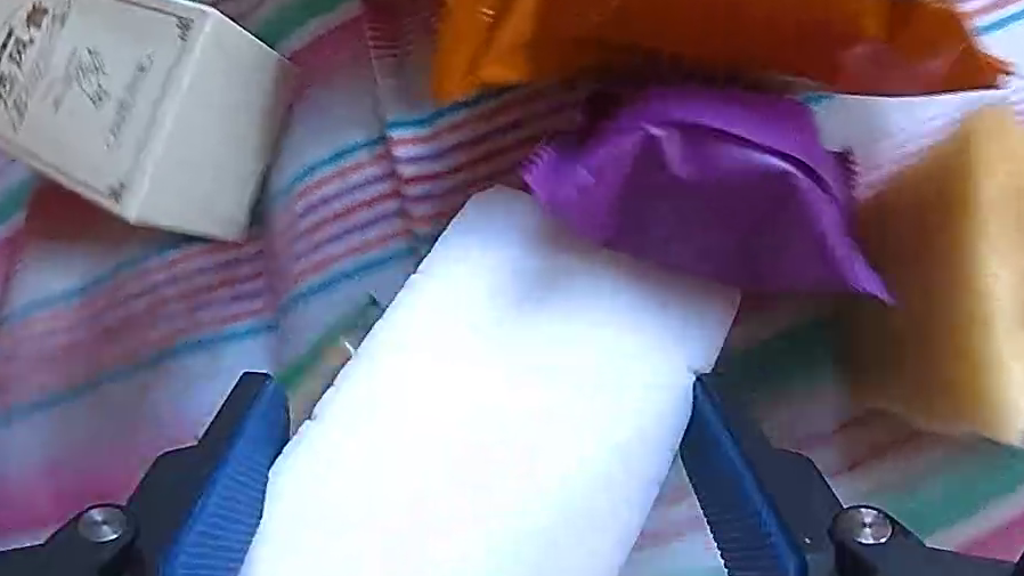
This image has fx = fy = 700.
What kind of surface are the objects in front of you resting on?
They are resting on a rumpled, multicoloured striped cloth.
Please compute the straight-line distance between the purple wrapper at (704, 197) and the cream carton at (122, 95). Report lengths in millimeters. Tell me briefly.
Close to 131 millimeters.
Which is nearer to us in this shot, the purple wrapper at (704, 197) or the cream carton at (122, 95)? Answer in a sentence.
That would be the purple wrapper.
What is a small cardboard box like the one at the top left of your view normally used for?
Packaging a product
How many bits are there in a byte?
Eight bits
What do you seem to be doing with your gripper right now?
I seem to be gripping a white block, or about to, among other items on a cloth.
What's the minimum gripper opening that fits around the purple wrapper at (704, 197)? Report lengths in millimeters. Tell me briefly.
36 millimeters wide.
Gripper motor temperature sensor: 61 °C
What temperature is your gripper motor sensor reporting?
The gripper motor sensor is reporting 61 °C.
